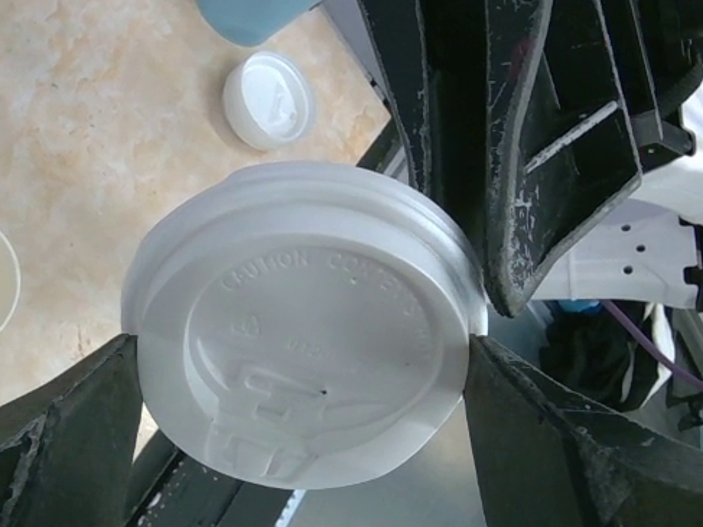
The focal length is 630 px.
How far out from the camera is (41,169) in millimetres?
474

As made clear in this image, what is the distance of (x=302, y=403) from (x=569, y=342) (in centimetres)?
85.2

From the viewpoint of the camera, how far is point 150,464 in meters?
0.502

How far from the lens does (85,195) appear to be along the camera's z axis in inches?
19.61

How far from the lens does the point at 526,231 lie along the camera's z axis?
14.8 cm

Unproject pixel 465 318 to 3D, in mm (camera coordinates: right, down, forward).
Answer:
(25, 12, 141)

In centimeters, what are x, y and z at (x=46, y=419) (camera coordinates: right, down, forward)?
(-4.5, 2.3, 8.8)

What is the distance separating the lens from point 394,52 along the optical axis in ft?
0.553

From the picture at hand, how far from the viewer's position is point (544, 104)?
172mm

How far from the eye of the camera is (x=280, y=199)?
127mm

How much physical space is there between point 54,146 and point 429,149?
1.386 ft

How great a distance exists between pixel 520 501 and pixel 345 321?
0.165ft

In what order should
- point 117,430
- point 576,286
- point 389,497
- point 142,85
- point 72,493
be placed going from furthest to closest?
point 389,497 > point 142,85 > point 576,286 > point 117,430 > point 72,493

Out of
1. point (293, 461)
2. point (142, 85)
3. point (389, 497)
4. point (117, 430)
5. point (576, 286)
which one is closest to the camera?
point (117, 430)

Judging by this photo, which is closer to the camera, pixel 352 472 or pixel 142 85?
pixel 352 472

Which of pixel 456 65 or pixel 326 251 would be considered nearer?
pixel 326 251

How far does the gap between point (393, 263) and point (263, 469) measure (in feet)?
0.214

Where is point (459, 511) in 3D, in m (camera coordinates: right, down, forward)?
(0.128, 0.299, 0.759)

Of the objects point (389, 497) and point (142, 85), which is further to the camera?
point (389, 497)

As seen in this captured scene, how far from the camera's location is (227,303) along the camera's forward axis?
133mm

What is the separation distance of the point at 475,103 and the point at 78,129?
429mm

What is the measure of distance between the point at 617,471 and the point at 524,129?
0.096 metres

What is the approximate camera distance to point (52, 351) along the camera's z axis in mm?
459
